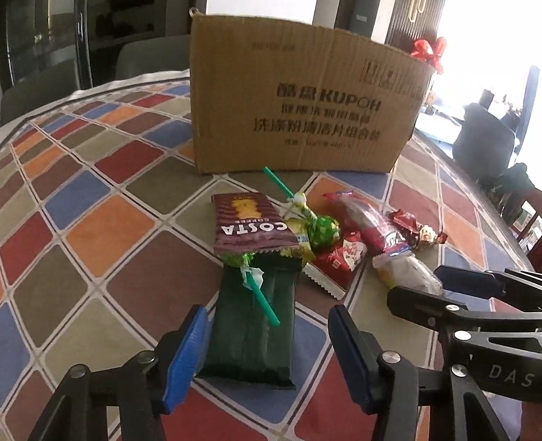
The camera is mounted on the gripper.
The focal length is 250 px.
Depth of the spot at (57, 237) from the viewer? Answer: 15.9 cm
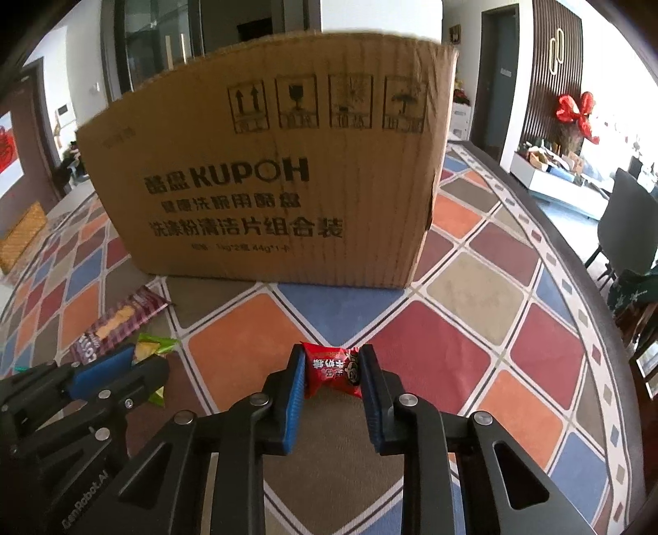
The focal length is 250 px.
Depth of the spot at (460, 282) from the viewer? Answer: 17.2 cm
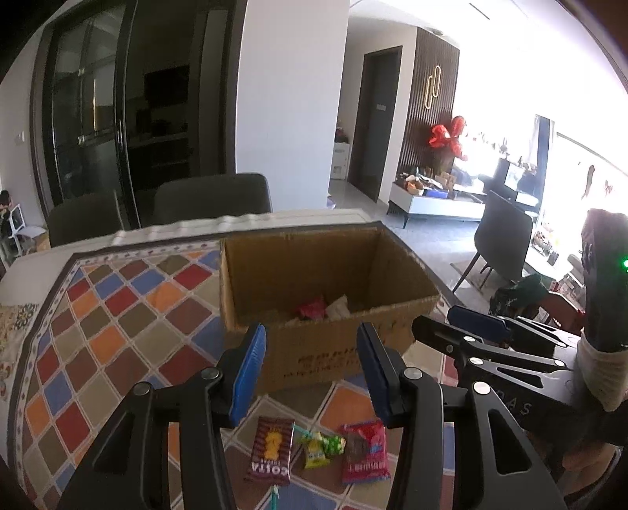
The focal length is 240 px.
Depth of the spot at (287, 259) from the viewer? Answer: 32.8 cm
